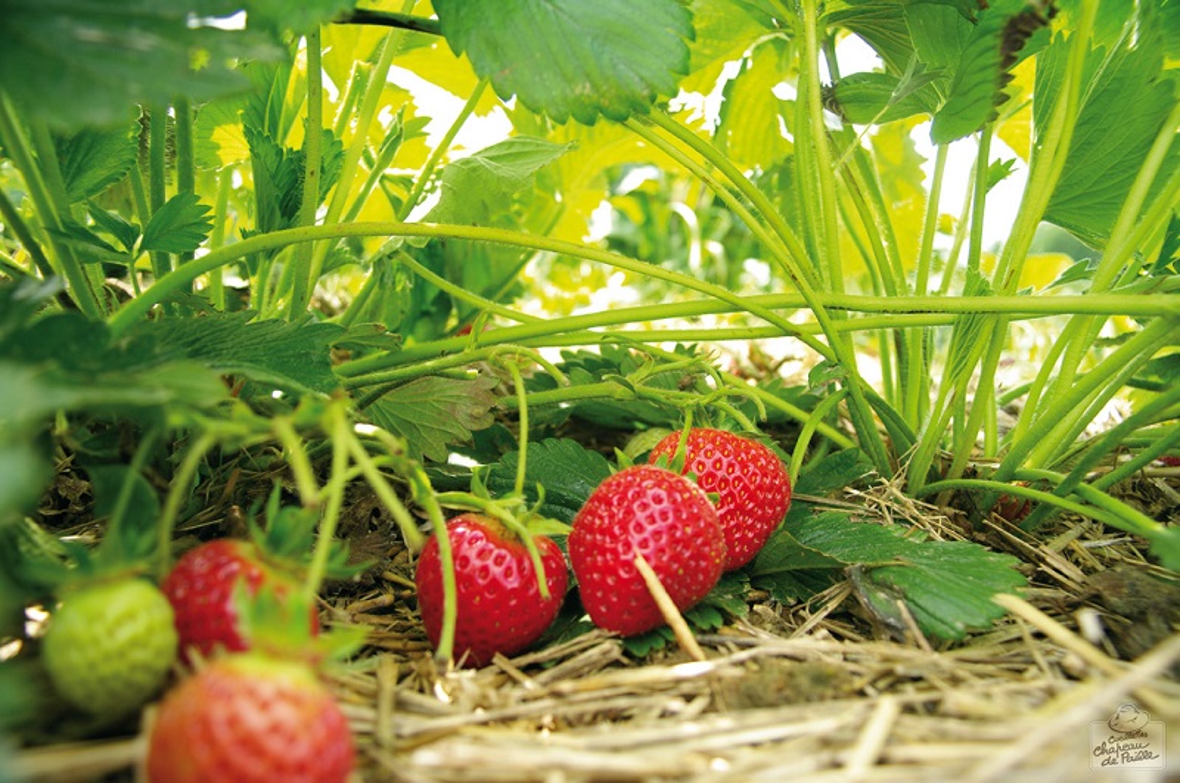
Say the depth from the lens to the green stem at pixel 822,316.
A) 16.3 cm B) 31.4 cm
B) 31.4 cm
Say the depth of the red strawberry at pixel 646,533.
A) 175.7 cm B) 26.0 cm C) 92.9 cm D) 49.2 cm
B) 26.0 cm
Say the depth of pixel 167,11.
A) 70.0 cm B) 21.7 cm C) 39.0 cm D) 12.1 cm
B) 21.7 cm
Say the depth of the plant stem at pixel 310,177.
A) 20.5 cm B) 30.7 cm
B) 30.7 cm
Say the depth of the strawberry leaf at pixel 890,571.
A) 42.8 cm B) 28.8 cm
B) 28.8 cm
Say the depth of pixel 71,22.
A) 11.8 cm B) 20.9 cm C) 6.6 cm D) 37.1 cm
B) 20.9 cm
